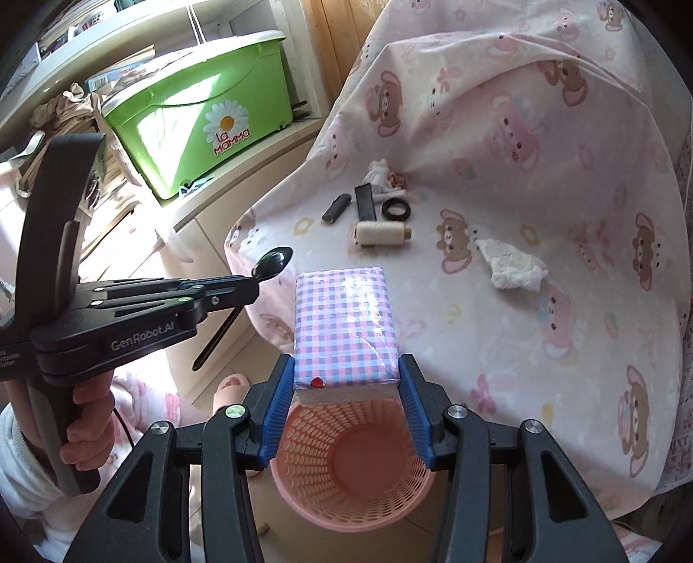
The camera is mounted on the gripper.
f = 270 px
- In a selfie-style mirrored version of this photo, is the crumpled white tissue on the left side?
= yes
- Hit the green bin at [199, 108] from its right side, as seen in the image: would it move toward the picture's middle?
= no
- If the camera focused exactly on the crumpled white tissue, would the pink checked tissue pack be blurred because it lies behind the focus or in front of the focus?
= in front of the focus
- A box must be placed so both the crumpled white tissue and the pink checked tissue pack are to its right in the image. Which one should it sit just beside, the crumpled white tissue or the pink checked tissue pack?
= the pink checked tissue pack
